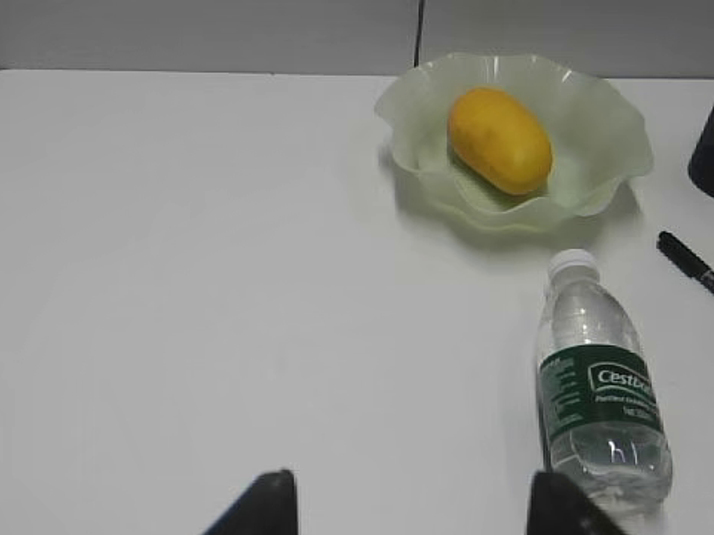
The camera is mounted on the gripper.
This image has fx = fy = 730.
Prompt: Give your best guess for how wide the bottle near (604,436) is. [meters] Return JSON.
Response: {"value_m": 0.059}

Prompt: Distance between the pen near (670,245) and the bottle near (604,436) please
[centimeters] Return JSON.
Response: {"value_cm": 23.1}

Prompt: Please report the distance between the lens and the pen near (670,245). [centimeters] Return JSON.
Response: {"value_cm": 54.2}

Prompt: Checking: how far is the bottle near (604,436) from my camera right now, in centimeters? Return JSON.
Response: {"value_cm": 36.7}

